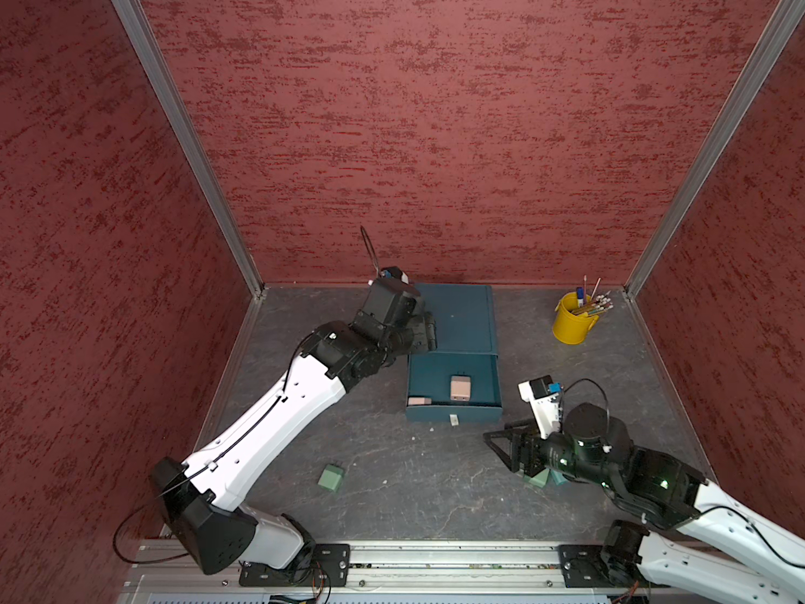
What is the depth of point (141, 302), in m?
0.77
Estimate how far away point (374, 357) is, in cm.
50.6
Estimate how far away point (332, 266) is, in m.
1.21
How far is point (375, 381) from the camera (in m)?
1.02
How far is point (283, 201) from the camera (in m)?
1.04
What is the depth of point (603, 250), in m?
1.17
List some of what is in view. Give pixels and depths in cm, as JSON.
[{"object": "pens in cup", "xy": [593, 303], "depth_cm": 97.2}, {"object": "green plug", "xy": [332, 478], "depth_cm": 84.2}, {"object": "yellow pen cup", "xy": [570, 328], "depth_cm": 105.9}]
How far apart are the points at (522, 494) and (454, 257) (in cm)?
67.6
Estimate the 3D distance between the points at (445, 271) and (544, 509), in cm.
71.3
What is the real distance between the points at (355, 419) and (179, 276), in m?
0.52
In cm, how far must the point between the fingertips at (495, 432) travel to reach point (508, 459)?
6.8
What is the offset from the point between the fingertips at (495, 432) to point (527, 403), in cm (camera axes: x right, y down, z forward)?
3.9, -6.5, -6.8
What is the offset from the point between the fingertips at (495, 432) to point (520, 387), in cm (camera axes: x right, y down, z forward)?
3.1, -8.8, -5.6
